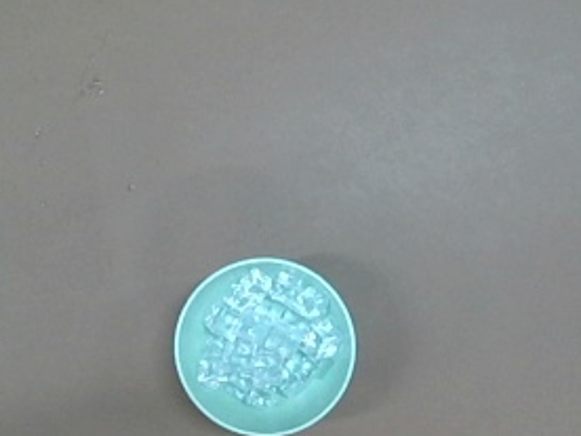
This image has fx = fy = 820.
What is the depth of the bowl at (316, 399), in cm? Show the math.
Real size ≈ 13.5 cm
Edges: (175, 347), (354, 347)
Size in the image = 354 - 175 = 179 px
Distance from the camera = focal length * real size / size in the image = 820 * 13.5 / 179 = 61.8 cm
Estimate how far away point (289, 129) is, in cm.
63.7
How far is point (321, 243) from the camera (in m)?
0.648
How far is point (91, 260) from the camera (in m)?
0.642
